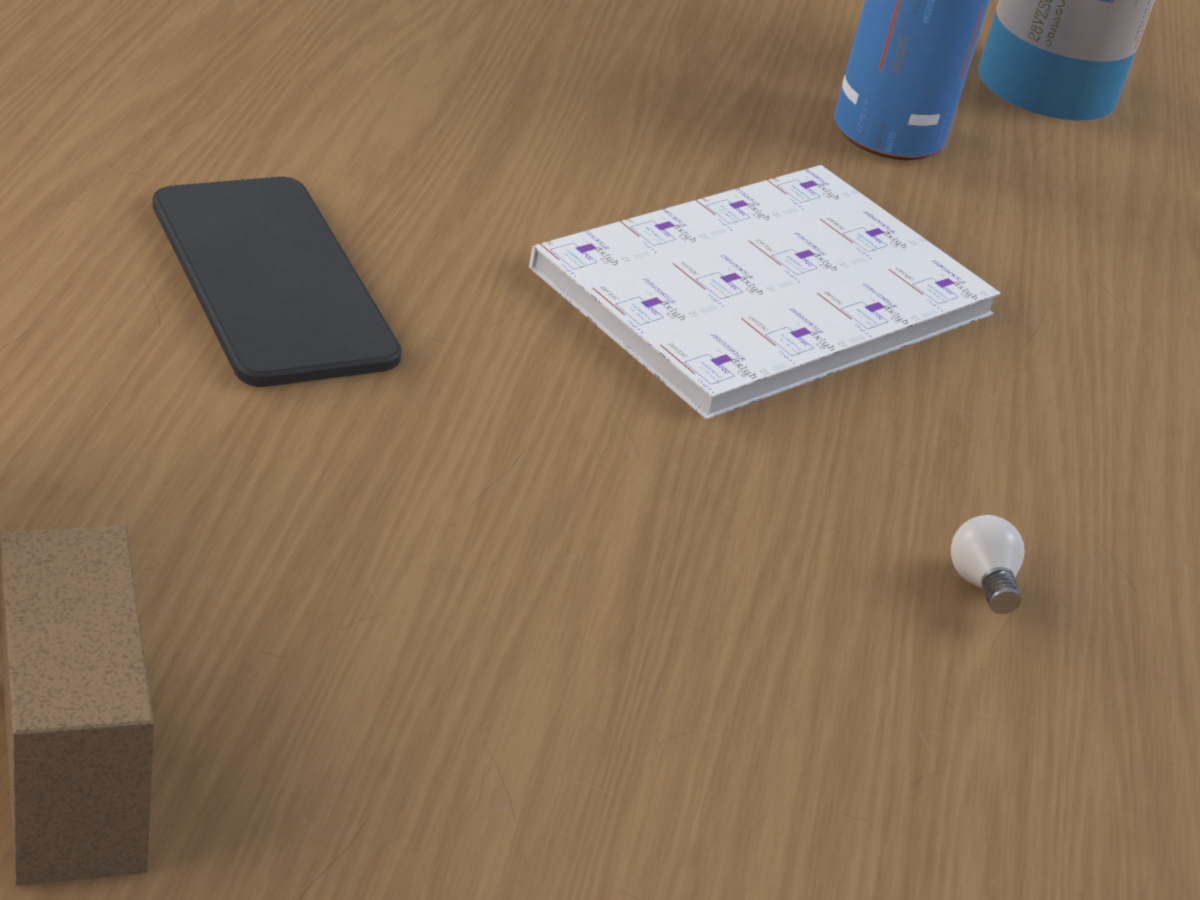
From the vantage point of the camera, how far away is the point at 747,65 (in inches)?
46.92

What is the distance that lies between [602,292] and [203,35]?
0.315 metres

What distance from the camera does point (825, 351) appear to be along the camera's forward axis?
3.078 feet

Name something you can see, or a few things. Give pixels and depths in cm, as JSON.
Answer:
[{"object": "phone", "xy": [274, 282], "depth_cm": 91.6}, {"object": "box", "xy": [75, 705], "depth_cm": 60.9}]

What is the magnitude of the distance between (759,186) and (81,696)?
0.546m

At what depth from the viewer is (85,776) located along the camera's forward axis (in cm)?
61.6

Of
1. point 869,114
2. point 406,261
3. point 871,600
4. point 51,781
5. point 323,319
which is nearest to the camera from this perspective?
point 51,781

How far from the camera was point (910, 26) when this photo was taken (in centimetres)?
107.8

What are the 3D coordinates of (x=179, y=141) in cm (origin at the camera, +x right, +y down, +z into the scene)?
(-21.4, -15.7, 101.5)

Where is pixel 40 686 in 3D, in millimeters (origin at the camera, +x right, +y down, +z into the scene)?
(-172, 73, 613)

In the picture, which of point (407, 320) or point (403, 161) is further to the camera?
point (403, 161)

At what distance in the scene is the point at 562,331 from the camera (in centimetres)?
93.9

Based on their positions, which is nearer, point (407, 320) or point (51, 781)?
point (51, 781)

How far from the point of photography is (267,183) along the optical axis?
38.67 inches

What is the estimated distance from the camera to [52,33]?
3.547ft

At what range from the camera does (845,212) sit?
1045mm

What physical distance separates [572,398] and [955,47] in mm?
341

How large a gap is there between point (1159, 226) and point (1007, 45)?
0.159 metres
